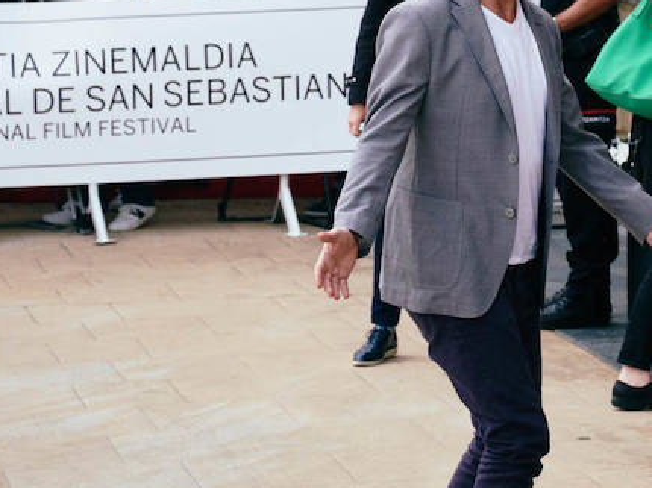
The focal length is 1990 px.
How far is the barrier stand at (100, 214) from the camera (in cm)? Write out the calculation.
Endpoints: (91, 183), (104, 245)
Physical span ≈ 32.0 cm
Span in the image = √((104 − 91)² + (245 − 183)²) = 63 px
Distance from the camera = focal length × physical span ÷ span in the image = 1990 × 32.0 ÷ 63 = 1010.8 cm
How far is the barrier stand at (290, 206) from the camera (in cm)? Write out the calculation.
Endpoints: (279, 175), (294, 237)
Physical span ≈ 33.5 cm
Span in the image = √((294 − 279)² + (237 − 175)²) = 64 px
Distance from the camera = focal length × physical span ÷ span in the image = 1990 × 33.5 ÷ 64 = 1041.6 cm
